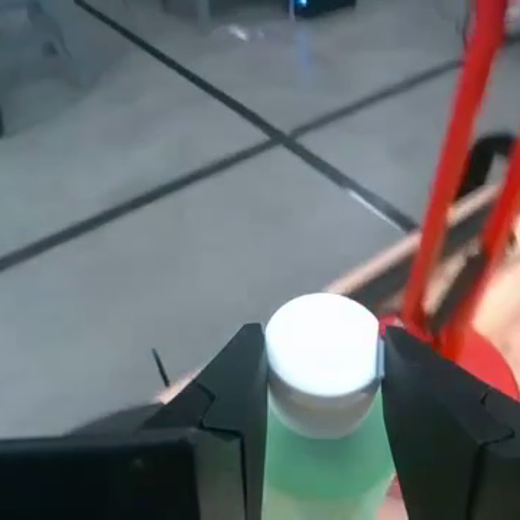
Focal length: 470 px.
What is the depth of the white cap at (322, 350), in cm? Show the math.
True size ~ 3.2 cm
Endpoints: (322, 293), (322, 438)
Size in the image = 438 - 293 = 145 px
Depth = focal length * true size / size in the image = 470 * 3.2 / 145 = 10.4 cm
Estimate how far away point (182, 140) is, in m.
2.244
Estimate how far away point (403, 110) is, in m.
2.370
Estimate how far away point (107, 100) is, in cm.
256.3
